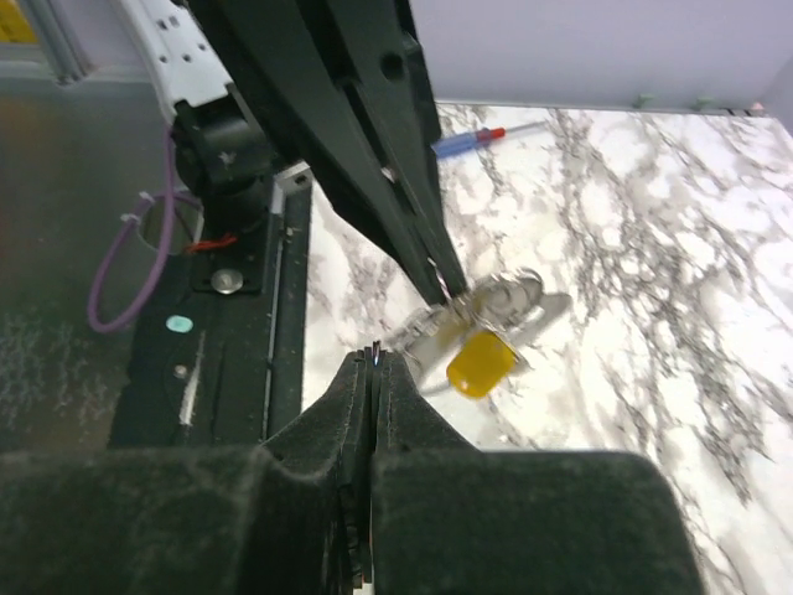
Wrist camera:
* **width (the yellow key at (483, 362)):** 2.5 cm
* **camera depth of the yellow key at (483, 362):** 17.9 cm
